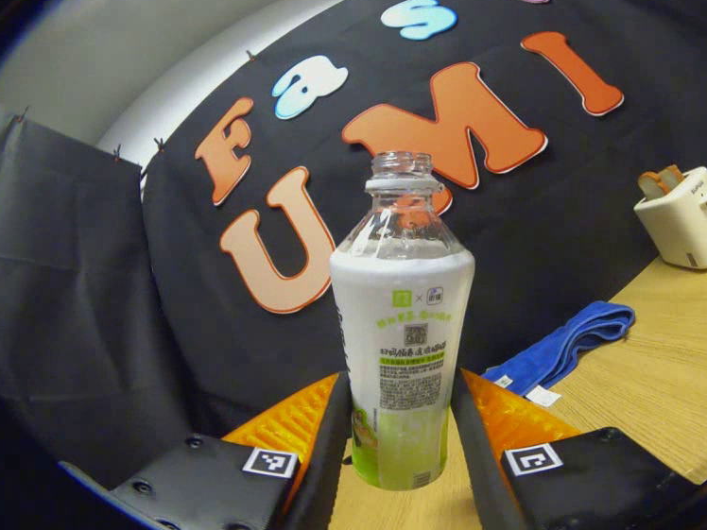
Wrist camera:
- I need to know which of the surface at [448, 264] and the surface at [156, 230] is farther from the camera.
A) the surface at [448, 264]
B) the surface at [156, 230]
- B) the surface at [156, 230]
- Need the farther of the surface at [216, 44] and the bottle at [403, 329] from the camera.
A) the surface at [216, 44]
B) the bottle at [403, 329]
- A) the surface at [216, 44]
- please estimate depth for the surface at [228, 386]
A) 20.1 cm
B) 38.2 cm
C) 72.8 cm
- C) 72.8 cm
- How long would a straight line from the surface at [408, 242] to the bottle at [403, 329] be?
A) 6.7 cm
B) 3.3 cm
- B) 3.3 cm
- The surface at [408, 242] is how far from the camera?
A) 5.2 cm
B) 9.7 cm
C) 1.5 cm
D) 2.8 cm
- B) 9.7 cm
